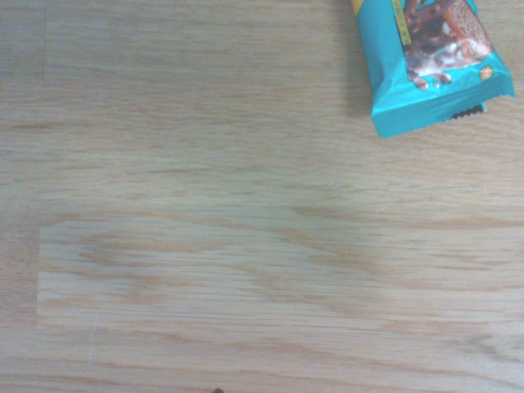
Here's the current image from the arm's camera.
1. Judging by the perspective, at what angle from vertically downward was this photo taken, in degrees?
2
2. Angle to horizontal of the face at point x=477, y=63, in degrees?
26
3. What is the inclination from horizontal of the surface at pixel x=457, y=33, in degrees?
5
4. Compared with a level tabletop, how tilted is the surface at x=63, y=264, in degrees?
0
